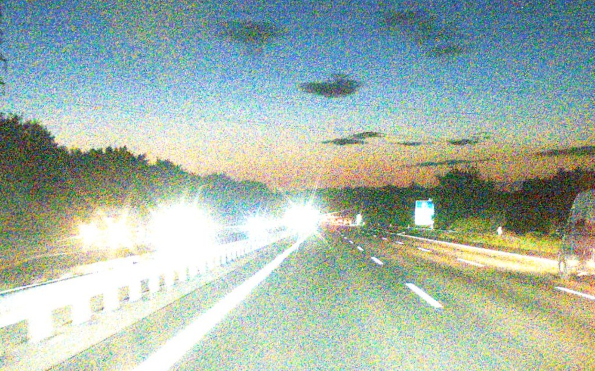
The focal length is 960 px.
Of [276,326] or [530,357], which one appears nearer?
[530,357]

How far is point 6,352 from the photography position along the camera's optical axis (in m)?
11.2

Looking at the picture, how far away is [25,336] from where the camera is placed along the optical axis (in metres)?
13.0

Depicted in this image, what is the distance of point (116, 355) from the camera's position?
423 inches

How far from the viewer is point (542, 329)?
548 inches

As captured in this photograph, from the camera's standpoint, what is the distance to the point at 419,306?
57.4 ft

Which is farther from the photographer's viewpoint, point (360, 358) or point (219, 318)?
point (219, 318)

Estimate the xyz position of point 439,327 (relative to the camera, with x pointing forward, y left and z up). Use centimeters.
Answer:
(1391, -207, -199)

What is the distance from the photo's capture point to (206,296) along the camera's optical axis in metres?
19.2

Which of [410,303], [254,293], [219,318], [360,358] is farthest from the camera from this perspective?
[254,293]

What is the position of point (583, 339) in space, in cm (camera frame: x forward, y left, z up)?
(1287, -390, -200)

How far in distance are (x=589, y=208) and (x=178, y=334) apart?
15125 millimetres

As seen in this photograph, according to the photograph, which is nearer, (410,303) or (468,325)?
(468,325)

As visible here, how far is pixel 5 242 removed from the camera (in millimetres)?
69717

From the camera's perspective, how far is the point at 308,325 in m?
14.0

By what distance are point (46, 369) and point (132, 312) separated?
601cm

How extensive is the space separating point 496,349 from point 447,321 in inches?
124

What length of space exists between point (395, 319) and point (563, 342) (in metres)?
3.35

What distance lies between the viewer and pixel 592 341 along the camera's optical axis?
12546 mm

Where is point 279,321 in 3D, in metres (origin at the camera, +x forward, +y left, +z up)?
(14.54, 0.27, -1.97)

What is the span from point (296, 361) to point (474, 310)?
23.3ft

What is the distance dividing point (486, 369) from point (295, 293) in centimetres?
1029

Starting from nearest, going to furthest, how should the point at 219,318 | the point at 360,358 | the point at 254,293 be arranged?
the point at 360,358
the point at 219,318
the point at 254,293
